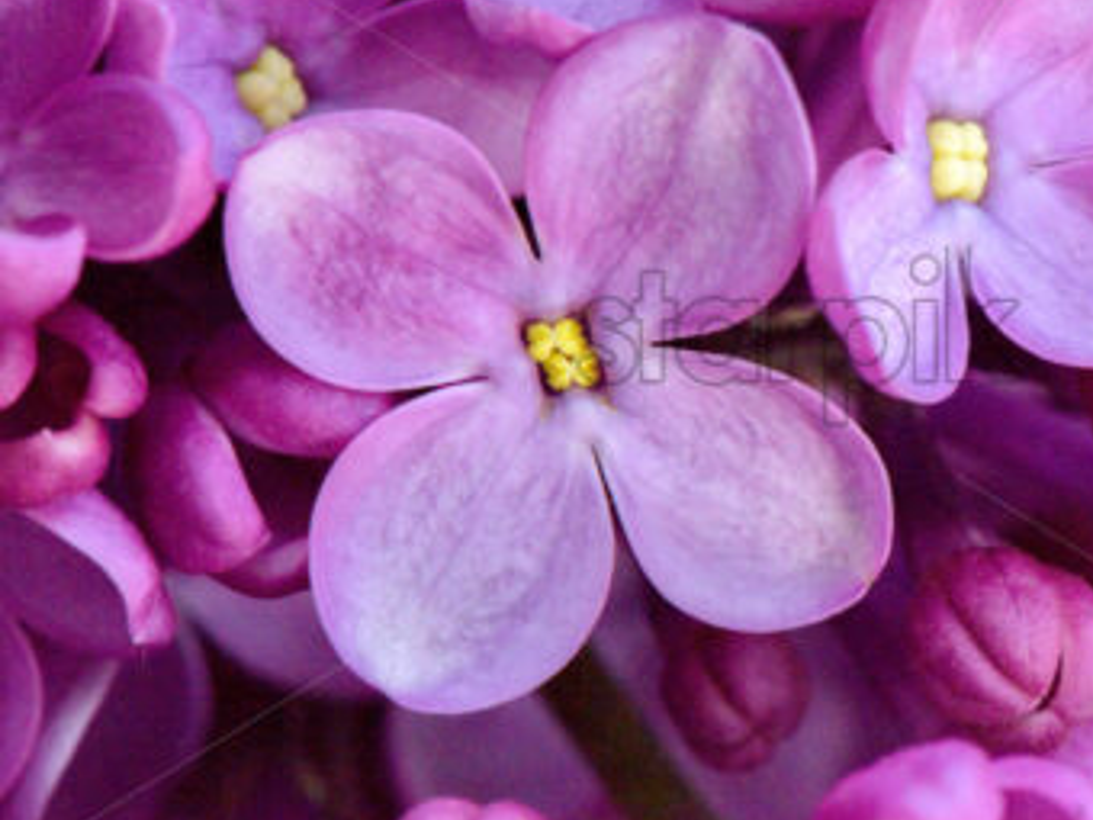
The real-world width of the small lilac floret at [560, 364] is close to 1.6 cm.
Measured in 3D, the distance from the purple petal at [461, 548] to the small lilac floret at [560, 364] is 0.7 cm.
